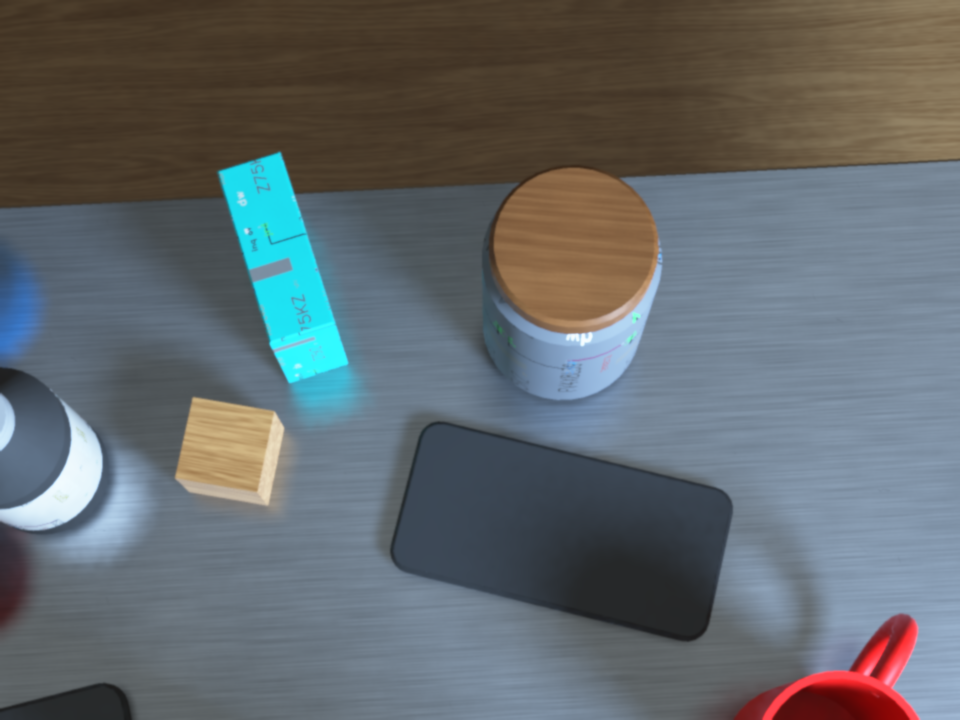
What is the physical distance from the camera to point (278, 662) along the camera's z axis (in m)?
0.772

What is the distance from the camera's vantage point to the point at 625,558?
0.774 meters

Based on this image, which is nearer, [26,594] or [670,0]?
[26,594]

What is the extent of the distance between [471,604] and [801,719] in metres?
0.154

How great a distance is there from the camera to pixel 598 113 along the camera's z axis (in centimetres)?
151.0

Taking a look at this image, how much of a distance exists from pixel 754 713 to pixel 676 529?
10.3 centimetres

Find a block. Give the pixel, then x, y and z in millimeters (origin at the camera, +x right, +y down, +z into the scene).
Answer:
[230,451], at (-110, 40, 758)

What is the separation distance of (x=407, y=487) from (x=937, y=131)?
0.879 metres

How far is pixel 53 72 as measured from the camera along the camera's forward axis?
152.3 cm

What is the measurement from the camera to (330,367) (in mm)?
799

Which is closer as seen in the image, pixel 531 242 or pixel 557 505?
pixel 531 242

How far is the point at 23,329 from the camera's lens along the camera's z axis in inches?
31.87

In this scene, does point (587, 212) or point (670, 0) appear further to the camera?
point (670, 0)

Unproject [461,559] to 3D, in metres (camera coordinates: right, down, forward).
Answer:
(-0.008, 0.090, 0.774)

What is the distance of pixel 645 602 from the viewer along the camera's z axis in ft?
2.524

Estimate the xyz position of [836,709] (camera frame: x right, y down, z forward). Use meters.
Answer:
(0.157, 0.154, 0.762)

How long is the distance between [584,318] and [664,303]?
141mm

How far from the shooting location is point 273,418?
763 mm

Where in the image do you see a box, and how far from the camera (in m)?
(282, 267), 0.738 m
